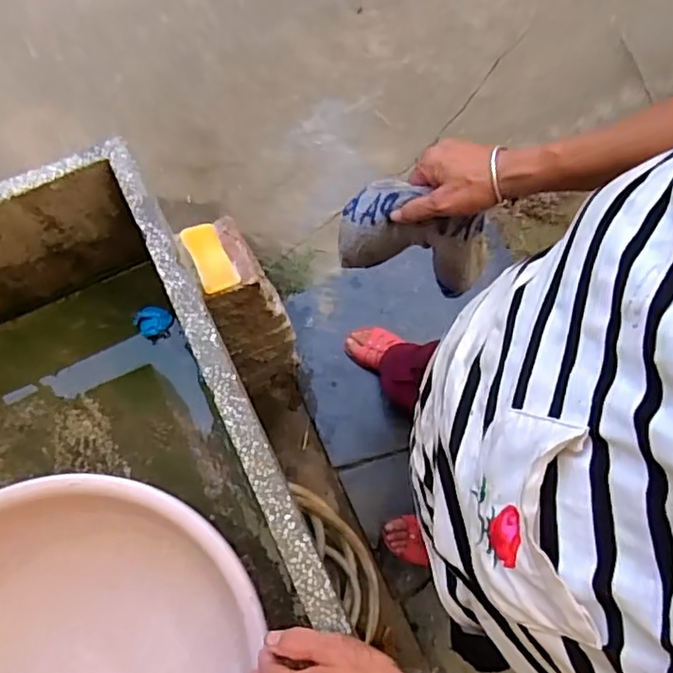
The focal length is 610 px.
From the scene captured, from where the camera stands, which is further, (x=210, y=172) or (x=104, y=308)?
(x=210, y=172)

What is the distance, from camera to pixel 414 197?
1.995 ft

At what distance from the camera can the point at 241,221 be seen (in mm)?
1638

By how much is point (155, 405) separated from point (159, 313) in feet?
0.389

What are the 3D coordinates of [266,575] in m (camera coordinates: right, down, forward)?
(-0.078, 0.266, 0.684)

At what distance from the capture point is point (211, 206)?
1.684 metres

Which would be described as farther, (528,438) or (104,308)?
(104,308)

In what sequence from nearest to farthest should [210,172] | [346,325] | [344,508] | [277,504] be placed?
[277,504] → [344,508] → [346,325] → [210,172]

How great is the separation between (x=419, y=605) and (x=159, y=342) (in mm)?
825

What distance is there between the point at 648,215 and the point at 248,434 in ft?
1.150

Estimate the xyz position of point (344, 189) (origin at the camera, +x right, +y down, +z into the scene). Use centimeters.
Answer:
(2.0, -38.5, 161.7)

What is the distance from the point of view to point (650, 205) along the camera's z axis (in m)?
0.314

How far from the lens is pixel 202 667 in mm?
618

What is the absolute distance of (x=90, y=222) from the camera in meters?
0.709

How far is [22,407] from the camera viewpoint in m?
0.751

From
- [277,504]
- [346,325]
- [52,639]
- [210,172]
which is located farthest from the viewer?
[210,172]

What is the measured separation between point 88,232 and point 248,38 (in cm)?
132.8

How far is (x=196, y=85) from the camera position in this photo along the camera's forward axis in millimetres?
1765

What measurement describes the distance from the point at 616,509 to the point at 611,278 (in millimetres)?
113

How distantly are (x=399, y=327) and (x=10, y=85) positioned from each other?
1485 millimetres

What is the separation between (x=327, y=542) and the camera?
4.102ft

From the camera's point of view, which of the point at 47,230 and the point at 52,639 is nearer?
the point at 52,639

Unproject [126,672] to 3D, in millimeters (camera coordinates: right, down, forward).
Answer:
(-210, 336, 614)
